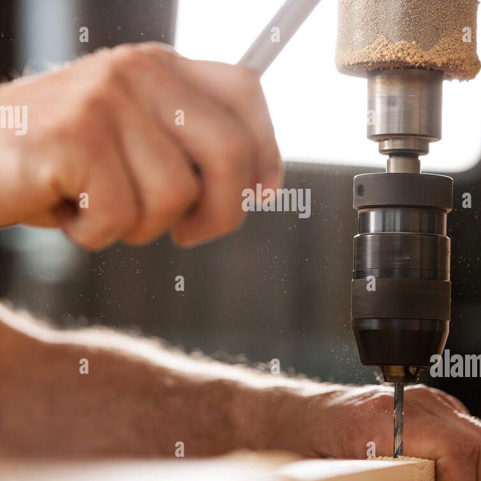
### From where the camera is, is the drill chuck at (400, 270) the more distant one compared to the point at (129, 134)? Answer yes or no.
Yes

### Identify whichever of the point at (83, 214) and the point at (418, 77) lies farther from the camera.
The point at (418, 77)

### Compute the depth of the drill bit at (397, 418) in camera coordinates. Report lengths in inches.
29.1 in

### If I'm looking through this camera, how far away is the point at (172, 415)? Report lengths in inches.
36.8 in

